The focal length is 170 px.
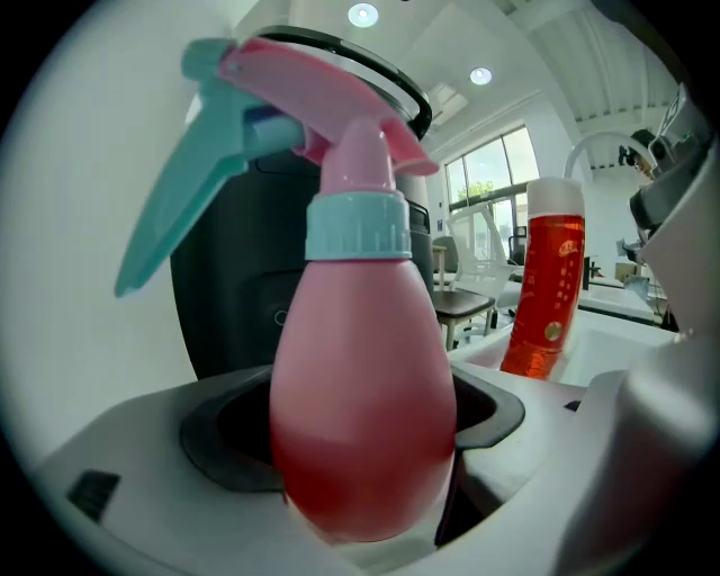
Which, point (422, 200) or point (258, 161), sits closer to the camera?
point (258, 161)

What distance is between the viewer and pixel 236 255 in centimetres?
18.0

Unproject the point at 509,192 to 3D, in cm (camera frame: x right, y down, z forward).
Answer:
(395.8, -250.3, 333.8)

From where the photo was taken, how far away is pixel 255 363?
0.659 feet

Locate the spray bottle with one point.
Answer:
[546, 297]

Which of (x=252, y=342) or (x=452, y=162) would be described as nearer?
(x=252, y=342)

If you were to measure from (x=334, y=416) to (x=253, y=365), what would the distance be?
0.212 metres

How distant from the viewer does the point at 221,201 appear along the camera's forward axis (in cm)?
16.2

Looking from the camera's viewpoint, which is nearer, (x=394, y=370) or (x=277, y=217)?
(x=394, y=370)

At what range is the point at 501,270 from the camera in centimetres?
74.7

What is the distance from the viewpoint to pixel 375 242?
6.7cm

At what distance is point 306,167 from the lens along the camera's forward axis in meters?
0.202

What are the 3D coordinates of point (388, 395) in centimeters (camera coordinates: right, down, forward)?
(1.0, 3.9, 5.3)

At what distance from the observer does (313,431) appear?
0.173 ft

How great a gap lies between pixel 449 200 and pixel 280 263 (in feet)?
22.539

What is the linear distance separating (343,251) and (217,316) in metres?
0.216

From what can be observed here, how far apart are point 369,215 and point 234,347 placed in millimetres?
238

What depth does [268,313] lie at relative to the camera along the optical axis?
0.204 m
